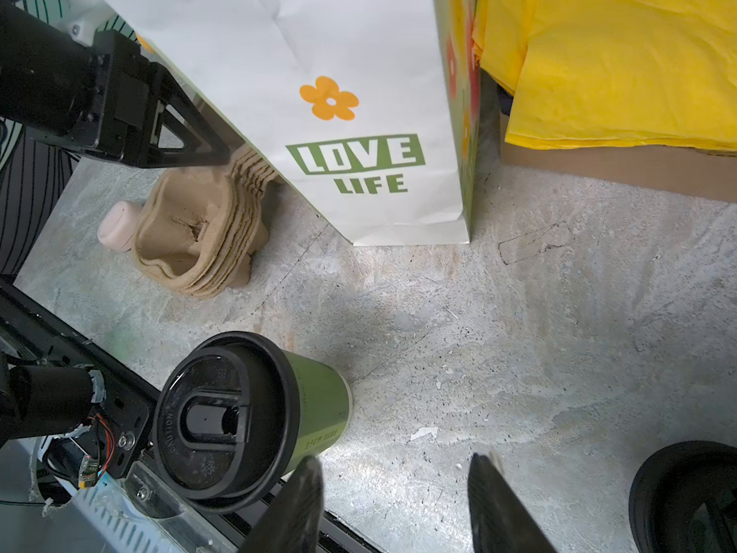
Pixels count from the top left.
Question: On which side of the gripper does the black lid seen at (727, 517) appear in the picture, right or left?
Answer: right

Question: Which vertical direction in the image leads the gripper toward the black lid seen at (727, 517)?
Answer: down

Question: After a forward step of 0.066m, would the gripper's fingertips sit short of the black lid seen at (727, 517)? Write 1 for yes and 0 for no.
Answer: 0

